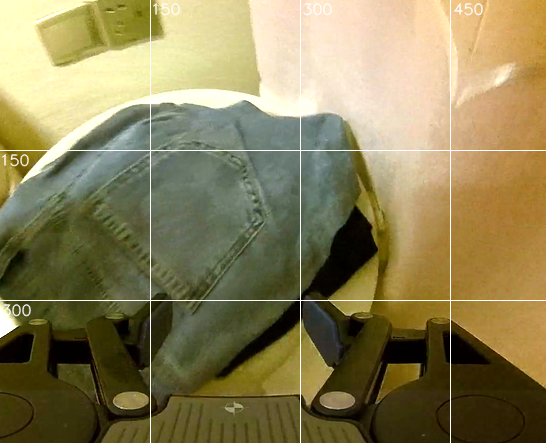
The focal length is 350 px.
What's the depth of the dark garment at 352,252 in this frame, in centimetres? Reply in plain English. Approximately 34.4 cm.
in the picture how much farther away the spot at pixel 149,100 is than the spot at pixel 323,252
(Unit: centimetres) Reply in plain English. By about 17.5 cm.
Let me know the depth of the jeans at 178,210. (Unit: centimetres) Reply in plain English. I'd say 29.5 cm.
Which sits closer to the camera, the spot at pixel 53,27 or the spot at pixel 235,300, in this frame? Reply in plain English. The spot at pixel 235,300 is closest.
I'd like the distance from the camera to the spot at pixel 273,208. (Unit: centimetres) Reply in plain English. The camera is 31.8 cm from the spot at pixel 273,208.
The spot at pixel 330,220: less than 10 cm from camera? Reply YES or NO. NO
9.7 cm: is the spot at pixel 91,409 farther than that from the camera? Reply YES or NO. NO
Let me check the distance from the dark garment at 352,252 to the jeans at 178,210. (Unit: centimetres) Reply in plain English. ~17.2 cm
